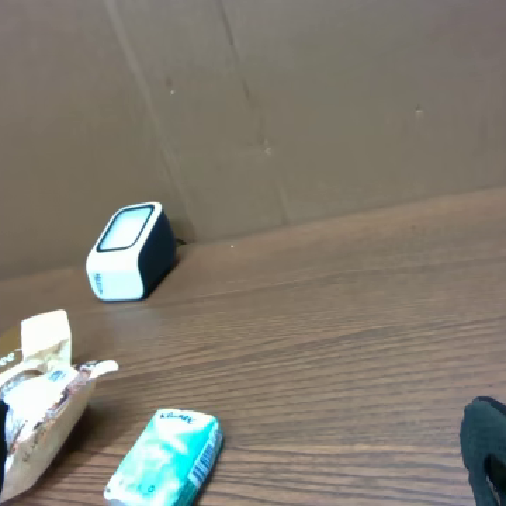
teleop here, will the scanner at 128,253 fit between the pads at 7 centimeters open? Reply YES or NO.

NO

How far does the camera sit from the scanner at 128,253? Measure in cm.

It's about 57.6 centimeters away.

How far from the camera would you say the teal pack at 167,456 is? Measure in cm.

Somewhere near 30.1 centimeters.

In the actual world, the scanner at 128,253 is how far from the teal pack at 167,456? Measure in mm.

Best guess: 320 millimeters.

